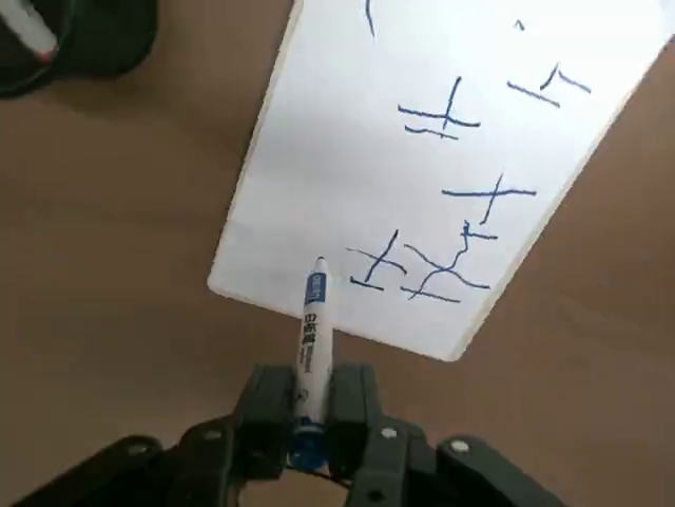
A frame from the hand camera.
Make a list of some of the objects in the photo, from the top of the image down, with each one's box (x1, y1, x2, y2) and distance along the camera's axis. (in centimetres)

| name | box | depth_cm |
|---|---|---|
| whiteboard | [209, 0, 670, 360] | 27.3 |
| black cup | [0, 0, 157, 98] | 17.8 |

